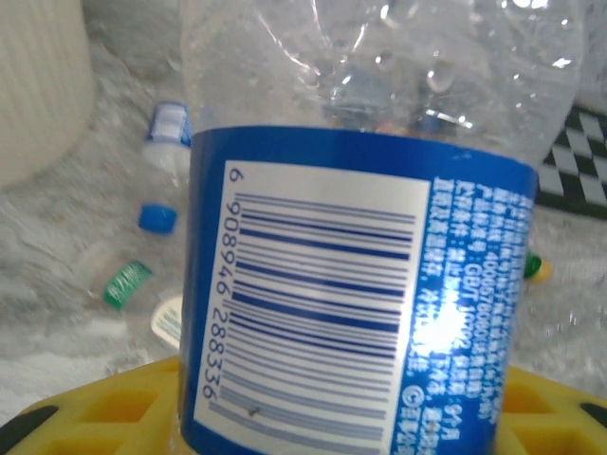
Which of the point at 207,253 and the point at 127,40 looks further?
the point at 127,40

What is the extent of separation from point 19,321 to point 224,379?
32.3 centimetres

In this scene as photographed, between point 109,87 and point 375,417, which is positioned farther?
point 109,87

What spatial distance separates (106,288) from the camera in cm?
27.6

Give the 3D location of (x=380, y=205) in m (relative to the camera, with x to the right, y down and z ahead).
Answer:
(0.008, -0.003, 0.041)

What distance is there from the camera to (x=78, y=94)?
1.040 ft

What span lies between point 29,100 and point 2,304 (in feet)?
0.518

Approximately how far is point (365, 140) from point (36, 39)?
0.291 meters

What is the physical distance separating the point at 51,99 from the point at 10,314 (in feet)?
0.558

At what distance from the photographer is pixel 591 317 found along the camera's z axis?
47.5 cm

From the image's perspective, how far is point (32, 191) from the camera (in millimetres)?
326

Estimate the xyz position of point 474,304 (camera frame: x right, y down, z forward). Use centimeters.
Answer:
(2.0, 0.9, 4.5)

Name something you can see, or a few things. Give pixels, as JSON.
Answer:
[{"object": "clear bottle", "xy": [361, 284]}]

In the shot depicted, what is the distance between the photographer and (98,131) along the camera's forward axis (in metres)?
0.365

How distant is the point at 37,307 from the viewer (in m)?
0.294

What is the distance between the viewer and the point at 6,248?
11.92 inches

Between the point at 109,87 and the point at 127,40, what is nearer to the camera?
the point at 109,87

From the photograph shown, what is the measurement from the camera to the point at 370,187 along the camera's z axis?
0.041m
